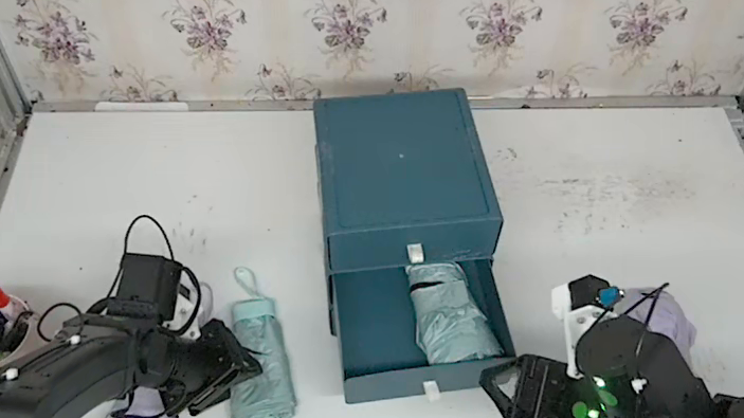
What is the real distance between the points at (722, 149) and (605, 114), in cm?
18.0
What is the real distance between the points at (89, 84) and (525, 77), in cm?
70.0
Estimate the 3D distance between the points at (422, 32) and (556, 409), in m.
0.673
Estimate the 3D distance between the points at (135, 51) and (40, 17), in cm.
14.2
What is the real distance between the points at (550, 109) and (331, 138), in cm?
50.7
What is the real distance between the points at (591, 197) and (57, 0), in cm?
82.3
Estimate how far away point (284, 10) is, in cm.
114.4
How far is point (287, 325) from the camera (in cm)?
98.2
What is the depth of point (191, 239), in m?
1.067
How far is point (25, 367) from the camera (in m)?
0.547
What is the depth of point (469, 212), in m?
0.820
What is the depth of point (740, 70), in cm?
124.2
